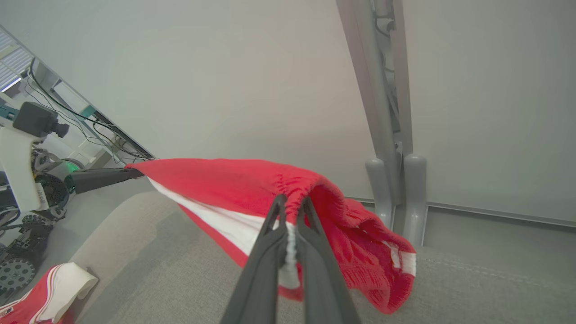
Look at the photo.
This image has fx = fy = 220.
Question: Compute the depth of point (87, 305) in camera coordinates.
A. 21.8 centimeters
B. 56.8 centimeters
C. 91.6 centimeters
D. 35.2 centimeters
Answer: D.

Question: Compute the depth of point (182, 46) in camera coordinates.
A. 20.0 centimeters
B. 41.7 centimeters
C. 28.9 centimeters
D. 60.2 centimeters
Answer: B.

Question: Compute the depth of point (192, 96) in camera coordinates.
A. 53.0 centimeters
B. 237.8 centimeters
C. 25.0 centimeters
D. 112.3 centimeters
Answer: A.

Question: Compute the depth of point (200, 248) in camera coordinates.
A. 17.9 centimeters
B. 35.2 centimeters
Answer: B.

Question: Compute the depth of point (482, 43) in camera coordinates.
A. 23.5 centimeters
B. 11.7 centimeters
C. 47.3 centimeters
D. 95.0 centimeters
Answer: A.

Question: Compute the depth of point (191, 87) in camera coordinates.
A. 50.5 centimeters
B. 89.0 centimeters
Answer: A.

